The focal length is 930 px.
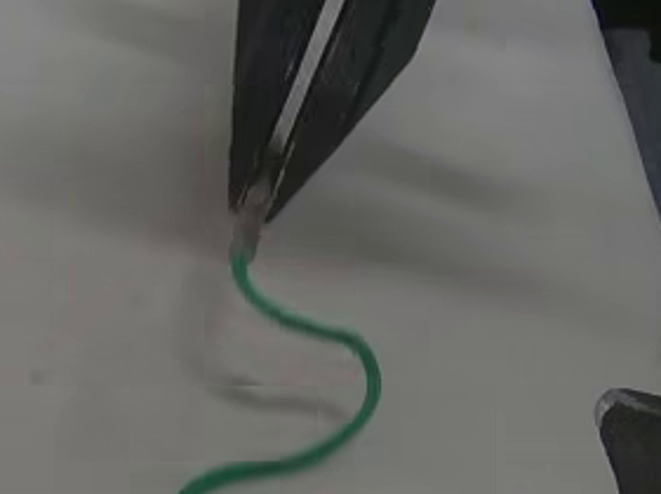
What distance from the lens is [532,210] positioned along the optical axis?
230 mm

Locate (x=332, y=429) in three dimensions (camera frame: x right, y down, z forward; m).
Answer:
(0.000, 0.033, 0.166)

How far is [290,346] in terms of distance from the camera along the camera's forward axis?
176 mm

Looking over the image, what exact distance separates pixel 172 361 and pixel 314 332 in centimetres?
2.9

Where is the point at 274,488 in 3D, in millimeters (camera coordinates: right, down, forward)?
(-10, 41, 154)

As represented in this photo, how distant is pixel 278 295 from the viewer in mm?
185

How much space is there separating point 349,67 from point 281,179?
0.94 inches

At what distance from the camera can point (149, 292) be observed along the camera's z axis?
0.575 feet

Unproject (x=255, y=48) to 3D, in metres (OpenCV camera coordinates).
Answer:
(-0.014, -0.036, 0.173)

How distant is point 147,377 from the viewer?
0.16 meters

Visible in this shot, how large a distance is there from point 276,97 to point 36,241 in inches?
2.11

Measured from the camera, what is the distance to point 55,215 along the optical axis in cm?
18.2

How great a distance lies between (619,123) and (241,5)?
0.442ft

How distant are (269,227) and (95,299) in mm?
43

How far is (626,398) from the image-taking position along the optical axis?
0.332ft

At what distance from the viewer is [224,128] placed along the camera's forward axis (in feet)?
0.71

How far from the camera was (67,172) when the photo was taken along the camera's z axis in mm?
192

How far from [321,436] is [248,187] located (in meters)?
0.05
